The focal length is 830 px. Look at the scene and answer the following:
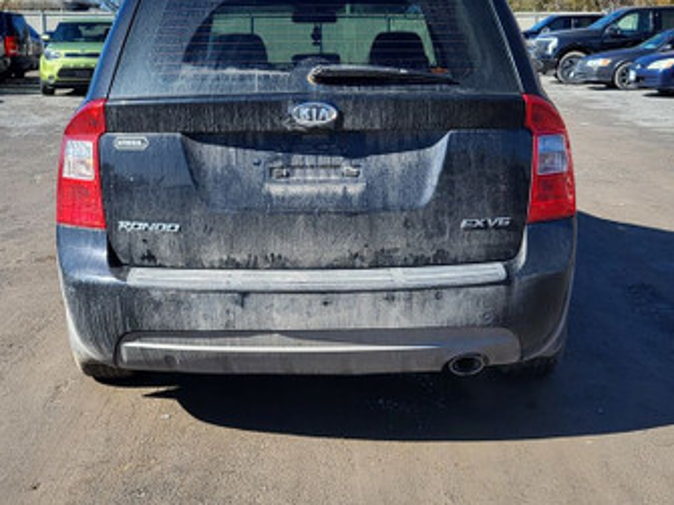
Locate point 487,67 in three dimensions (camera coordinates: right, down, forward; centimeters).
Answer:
(52, -64, 281)

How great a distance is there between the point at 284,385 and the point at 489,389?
86 centimetres

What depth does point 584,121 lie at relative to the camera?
520 inches

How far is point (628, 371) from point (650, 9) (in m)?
20.9

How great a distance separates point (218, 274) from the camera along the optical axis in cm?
271

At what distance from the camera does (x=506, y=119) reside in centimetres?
273

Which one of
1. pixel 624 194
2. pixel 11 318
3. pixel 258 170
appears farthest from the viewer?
pixel 624 194

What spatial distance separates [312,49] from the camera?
3.10m

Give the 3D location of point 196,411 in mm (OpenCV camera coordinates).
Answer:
(-557, 623, 3331)

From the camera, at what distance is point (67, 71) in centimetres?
1712

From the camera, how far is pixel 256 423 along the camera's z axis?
3.24 meters

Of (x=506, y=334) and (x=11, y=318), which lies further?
(x=11, y=318)

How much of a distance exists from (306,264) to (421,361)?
489 mm

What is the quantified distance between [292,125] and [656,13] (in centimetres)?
2196

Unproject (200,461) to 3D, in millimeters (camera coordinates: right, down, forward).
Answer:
(-478, 726, 2957)

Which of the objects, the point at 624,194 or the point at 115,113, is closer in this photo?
the point at 115,113

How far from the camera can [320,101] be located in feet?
8.75

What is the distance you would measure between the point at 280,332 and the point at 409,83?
3.04 feet

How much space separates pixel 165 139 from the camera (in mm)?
2687

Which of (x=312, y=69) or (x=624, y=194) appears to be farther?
(x=624, y=194)

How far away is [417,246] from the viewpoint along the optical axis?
8.94 feet

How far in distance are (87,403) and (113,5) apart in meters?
44.0

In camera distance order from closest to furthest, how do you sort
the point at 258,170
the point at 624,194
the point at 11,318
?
the point at 258,170, the point at 11,318, the point at 624,194
